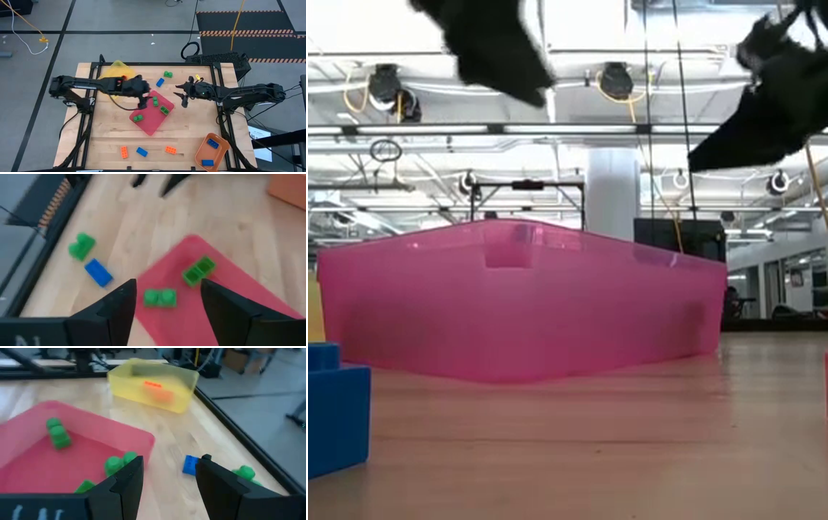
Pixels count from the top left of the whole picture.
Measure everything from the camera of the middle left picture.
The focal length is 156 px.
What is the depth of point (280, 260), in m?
0.319
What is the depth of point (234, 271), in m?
0.272
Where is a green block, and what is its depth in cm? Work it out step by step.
Location: (160, 298)
Opposite edges: (143, 298), (176, 298)
Span in the image = 176 - 143 = 33 px
Actual span: about 5.8 cm
Distance = focal length * actual span / span in the image = 156 * 5.8 / 33 = 27.4 cm
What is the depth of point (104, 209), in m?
0.443
